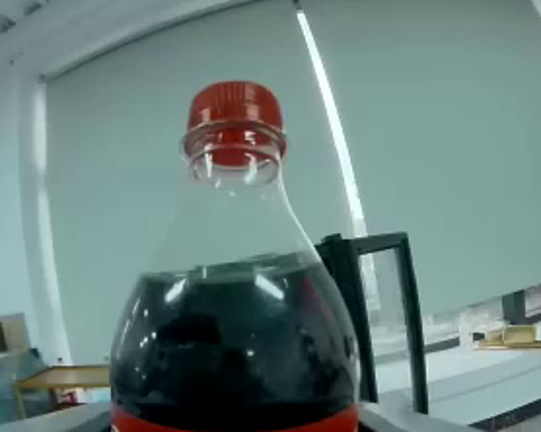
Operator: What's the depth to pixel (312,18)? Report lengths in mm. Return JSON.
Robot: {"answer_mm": 1605}
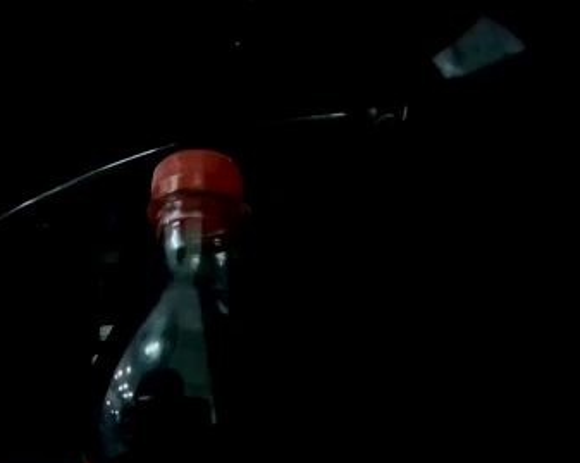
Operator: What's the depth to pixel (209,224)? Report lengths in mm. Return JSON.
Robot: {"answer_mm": 103}
